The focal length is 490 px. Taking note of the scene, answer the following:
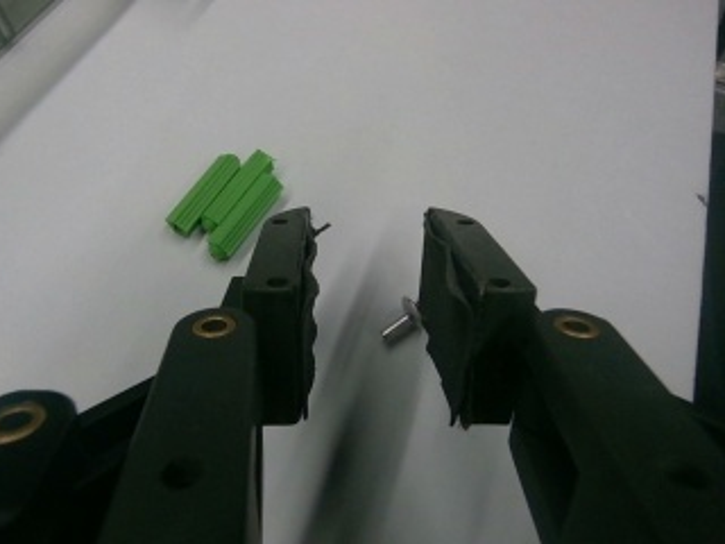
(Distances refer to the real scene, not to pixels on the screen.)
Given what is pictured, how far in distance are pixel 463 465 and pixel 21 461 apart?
81 millimetres

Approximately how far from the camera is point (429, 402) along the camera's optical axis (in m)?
0.109

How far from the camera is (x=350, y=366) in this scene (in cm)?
11.0

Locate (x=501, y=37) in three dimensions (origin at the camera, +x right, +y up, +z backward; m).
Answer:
(0.046, 0.079, -0.167)

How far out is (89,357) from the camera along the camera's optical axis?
105mm

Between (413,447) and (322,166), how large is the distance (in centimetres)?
7.6

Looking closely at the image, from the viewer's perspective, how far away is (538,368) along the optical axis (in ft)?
0.220

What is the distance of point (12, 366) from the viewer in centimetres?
10.2

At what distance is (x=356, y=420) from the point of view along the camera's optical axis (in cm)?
10.5

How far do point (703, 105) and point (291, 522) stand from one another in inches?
6.75

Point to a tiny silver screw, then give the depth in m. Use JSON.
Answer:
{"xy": [399, 327], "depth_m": 0.115}

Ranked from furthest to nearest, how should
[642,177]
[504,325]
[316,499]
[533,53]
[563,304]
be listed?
[533,53] → [642,177] → [563,304] → [316,499] → [504,325]

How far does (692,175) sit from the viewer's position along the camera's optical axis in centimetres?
14.6

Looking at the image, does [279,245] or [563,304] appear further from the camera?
[563,304]

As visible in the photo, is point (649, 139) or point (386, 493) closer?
point (386, 493)

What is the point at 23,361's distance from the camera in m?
0.103

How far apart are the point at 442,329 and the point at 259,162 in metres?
0.069

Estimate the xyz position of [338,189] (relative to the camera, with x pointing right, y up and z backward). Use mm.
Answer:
(-7, 22, -132)
